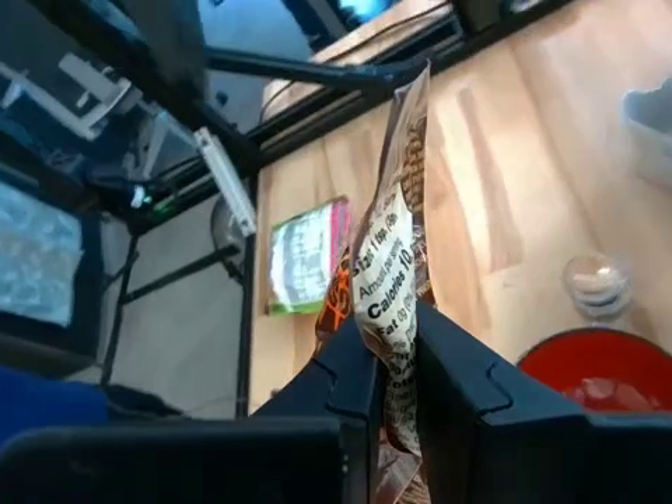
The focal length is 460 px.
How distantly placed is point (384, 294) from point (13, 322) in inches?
91.68

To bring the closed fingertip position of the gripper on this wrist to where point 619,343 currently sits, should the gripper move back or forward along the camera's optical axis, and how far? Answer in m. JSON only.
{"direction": "forward", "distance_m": 0.158}

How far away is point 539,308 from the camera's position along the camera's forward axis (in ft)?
1.193

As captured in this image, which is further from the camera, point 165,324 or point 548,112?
point 165,324

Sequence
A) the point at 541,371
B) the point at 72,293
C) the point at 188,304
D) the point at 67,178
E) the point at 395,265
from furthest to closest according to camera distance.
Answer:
the point at 72,293 > the point at 188,304 > the point at 67,178 > the point at 541,371 > the point at 395,265

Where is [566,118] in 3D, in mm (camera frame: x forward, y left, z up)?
(423, -220, 128)

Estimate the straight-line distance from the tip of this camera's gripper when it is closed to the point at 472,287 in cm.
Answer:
31.6

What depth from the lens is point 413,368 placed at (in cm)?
8.6

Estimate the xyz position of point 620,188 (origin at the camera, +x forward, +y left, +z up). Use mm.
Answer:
(366, -237, 53)

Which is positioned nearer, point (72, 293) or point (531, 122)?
point (531, 122)

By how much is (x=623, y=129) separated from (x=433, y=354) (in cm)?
40.8

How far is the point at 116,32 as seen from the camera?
490 millimetres

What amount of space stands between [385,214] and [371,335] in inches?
0.86

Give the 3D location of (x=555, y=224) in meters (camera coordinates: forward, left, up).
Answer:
(0.386, -0.190, 0.024)

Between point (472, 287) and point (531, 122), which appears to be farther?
point (531, 122)

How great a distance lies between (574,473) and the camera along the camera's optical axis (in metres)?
0.037

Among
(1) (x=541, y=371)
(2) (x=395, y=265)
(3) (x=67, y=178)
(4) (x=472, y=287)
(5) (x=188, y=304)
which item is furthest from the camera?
(5) (x=188, y=304)

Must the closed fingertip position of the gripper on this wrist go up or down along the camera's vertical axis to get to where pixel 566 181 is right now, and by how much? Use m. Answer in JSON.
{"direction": "up", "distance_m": 0.081}

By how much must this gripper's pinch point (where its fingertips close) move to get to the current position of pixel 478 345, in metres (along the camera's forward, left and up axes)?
(-0.030, -0.009, 0.001)

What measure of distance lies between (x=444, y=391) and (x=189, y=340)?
6.344 feet

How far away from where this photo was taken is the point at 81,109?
2.279 metres

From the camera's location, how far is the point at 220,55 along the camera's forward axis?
527mm

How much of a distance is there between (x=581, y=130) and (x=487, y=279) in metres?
0.165

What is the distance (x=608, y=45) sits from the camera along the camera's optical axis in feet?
1.416

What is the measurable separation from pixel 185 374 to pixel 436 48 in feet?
5.292

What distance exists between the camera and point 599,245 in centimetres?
35.7

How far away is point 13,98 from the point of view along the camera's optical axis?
218.1 cm
